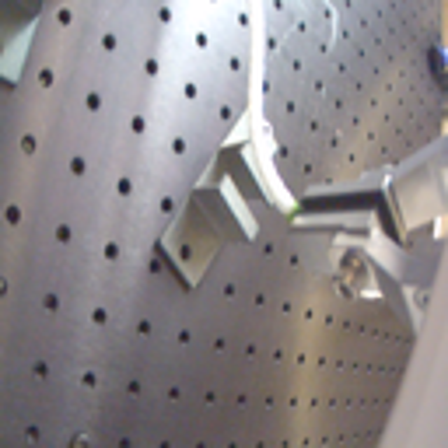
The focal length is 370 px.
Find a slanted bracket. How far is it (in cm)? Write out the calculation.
Pixel: (218, 211)
Opposite edges: (194, 187), (258, 229)
Span in pixels = √((258 − 194)² + (229 − 187)²) = 77 px
Actual span ≈ 3.7 cm
Distance = focal length × actual span ÷ span in pixels = 370 × 3.7 ÷ 77 = 17.8 cm
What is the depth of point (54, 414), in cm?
15.4
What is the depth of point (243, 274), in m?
0.220
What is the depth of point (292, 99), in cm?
24.0
